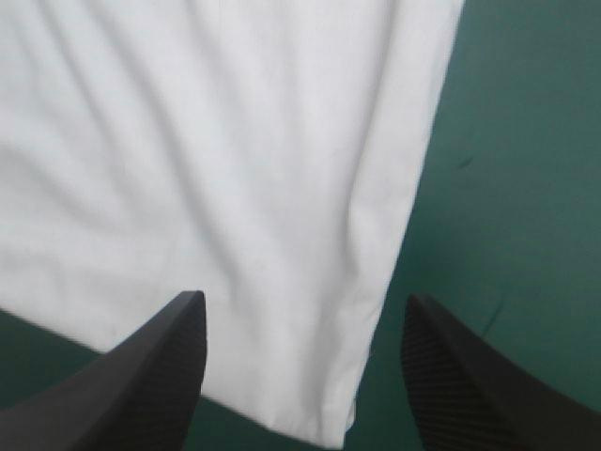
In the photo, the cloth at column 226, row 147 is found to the left of the gripper.
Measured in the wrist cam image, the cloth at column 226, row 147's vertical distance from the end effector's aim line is 16 mm up.
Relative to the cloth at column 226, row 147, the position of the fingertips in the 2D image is lower.
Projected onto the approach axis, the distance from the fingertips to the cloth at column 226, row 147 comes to 128 mm.
